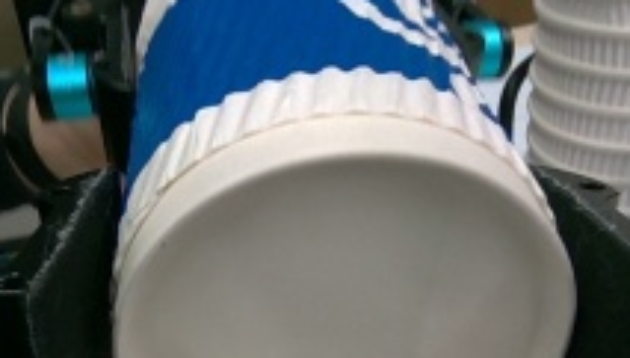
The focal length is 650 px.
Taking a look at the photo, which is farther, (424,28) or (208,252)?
(424,28)

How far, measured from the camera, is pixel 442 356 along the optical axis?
85 millimetres

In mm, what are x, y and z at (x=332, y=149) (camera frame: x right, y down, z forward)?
(2, -3, 69)

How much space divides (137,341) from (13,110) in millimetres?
264

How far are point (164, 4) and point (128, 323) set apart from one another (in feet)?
0.23

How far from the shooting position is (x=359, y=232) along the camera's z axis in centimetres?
7.5

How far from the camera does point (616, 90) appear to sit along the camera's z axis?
241mm

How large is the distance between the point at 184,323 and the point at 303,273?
0.02 m

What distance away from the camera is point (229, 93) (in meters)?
0.08

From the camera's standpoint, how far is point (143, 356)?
0.257 feet

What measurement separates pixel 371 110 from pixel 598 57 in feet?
0.64

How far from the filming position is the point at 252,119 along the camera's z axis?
7.3 cm

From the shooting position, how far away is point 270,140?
7.0 centimetres

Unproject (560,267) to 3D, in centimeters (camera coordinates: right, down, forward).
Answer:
(3.0, 1.1, 8.2)

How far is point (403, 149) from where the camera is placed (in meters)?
0.07

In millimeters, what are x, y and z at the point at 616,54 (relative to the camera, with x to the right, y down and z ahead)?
(104, -42, 236)

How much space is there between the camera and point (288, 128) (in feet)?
0.23

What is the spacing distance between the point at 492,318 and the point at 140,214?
47mm

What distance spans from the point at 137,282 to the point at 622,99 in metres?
0.22
